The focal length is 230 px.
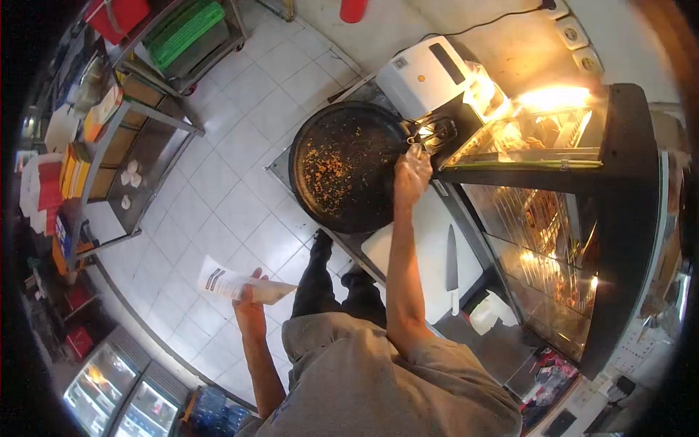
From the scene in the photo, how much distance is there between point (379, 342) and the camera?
1.218 feet

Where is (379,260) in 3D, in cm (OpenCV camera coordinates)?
(6.8, 12.5, 64.6)

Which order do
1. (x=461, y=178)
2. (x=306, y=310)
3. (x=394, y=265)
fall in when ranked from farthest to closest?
(x=306, y=310) > (x=461, y=178) > (x=394, y=265)

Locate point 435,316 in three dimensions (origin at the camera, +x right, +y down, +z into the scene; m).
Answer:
(0.290, 0.365, 0.728)

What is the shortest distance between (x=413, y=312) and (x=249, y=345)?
35.0 centimetres

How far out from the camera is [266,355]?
391 millimetres

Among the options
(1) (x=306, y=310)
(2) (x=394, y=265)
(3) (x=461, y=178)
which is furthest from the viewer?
(1) (x=306, y=310)

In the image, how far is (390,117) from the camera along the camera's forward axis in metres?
0.61

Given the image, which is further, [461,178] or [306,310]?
[306,310]

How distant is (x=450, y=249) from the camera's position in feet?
2.37

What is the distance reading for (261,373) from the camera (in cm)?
35.8

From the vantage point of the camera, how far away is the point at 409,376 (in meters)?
0.25

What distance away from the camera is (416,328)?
0.37 meters

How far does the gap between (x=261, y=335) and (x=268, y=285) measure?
11.7 cm

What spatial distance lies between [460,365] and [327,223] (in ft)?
1.51

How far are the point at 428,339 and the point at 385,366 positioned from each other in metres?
0.09

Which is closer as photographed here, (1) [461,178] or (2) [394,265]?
(2) [394,265]

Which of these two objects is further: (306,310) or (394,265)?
(306,310)

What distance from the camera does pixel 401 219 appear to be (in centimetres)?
48.6

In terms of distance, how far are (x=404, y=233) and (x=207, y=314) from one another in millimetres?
1629

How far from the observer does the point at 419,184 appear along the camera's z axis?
499 millimetres

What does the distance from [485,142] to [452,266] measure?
0.44 metres

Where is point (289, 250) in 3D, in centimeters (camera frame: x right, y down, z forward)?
(-42.7, 21.6, 139.5)
